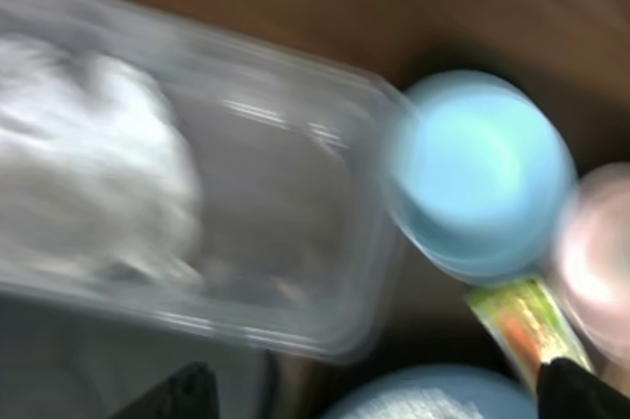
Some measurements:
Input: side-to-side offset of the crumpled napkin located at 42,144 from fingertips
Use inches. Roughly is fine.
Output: left 7
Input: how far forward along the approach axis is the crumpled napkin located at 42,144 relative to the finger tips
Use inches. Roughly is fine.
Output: 8
